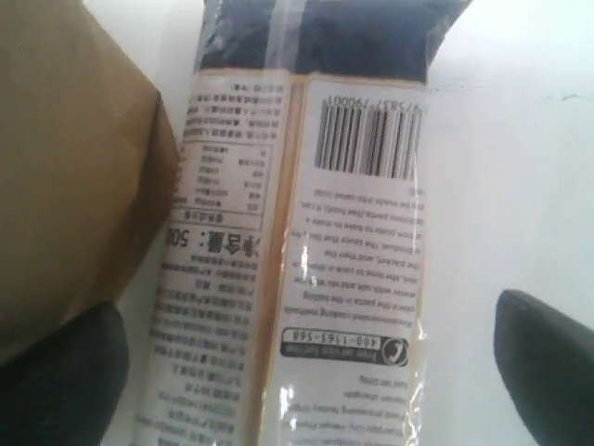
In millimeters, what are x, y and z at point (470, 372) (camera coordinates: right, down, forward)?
(59, 57, 156)

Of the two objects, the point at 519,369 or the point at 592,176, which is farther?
the point at 592,176

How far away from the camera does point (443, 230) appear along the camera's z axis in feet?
0.530

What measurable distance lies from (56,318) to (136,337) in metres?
0.057

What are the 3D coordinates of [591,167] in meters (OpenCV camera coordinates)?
(0.105, -0.012, 0.165)

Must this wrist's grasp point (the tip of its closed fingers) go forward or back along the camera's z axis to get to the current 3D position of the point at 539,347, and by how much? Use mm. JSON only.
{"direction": "back", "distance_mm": 23}

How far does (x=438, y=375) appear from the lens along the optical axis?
0.511 ft

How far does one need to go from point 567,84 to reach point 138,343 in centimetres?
17.8

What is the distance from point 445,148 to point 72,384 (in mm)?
135

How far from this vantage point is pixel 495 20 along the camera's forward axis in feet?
0.562

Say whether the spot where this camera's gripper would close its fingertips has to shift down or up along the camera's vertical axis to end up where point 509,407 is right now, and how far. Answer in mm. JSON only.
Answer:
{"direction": "down", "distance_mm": 35}

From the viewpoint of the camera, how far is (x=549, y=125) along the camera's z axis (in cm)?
16.6

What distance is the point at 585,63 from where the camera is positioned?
0.556 ft

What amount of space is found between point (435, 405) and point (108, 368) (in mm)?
105

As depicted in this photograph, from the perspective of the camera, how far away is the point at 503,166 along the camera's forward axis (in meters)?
0.164

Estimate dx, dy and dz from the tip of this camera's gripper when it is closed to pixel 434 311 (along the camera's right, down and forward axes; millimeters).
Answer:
(46, 4, 38)

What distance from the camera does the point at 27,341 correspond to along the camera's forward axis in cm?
9.3

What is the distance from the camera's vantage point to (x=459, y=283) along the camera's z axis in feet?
0.523

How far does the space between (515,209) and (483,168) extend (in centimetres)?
1.8

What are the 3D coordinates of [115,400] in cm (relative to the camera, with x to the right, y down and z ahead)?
(-4.5, 4.9, 11.5)

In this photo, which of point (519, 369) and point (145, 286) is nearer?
point (519, 369)

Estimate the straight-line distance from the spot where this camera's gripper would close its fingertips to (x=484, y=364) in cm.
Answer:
7.5

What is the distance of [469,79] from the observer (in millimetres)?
168

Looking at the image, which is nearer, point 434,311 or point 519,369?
point 519,369

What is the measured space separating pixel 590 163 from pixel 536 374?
100 mm
